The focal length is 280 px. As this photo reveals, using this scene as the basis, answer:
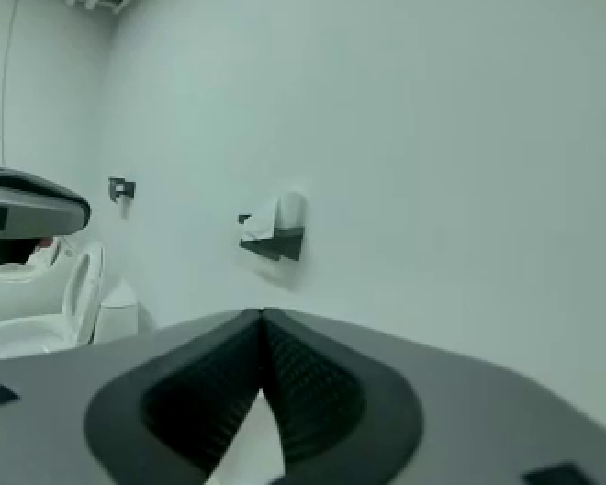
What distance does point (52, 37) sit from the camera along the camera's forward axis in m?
1.332

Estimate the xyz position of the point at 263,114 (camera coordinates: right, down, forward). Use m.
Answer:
(-0.120, -0.404, 0.809)

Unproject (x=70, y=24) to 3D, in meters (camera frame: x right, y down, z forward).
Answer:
(-2.029, -1.821, 1.402)

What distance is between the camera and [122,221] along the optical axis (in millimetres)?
1491

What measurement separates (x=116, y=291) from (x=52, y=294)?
0.833 meters

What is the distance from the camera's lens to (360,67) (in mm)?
619

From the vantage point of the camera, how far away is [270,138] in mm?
803

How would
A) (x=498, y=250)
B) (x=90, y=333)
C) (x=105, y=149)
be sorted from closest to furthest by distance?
(x=498, y=250) < (x=90, y=333) < (x=105, y=149)

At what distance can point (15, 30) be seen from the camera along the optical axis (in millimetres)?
1065

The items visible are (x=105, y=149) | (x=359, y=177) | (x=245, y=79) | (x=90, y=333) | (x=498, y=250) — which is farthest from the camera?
(x=105, y=149)

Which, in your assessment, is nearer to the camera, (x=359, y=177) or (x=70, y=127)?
(x=359, y=177)

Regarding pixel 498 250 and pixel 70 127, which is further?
pixel 70 127

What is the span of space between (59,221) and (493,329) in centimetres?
70.7

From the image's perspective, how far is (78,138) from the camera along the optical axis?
1.840m

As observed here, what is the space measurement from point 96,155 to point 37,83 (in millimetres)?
853

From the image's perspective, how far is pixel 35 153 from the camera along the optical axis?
62.76 inches

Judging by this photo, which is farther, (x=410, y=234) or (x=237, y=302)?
(x=237, y=302)

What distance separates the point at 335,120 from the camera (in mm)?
679

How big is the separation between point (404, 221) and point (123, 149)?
5.524ft

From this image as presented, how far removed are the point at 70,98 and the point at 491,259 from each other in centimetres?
292.0

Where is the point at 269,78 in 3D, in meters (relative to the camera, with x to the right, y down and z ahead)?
(-0.099, -0.526, 0.781)

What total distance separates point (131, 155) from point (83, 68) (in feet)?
4.534

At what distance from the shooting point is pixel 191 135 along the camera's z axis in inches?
40.52
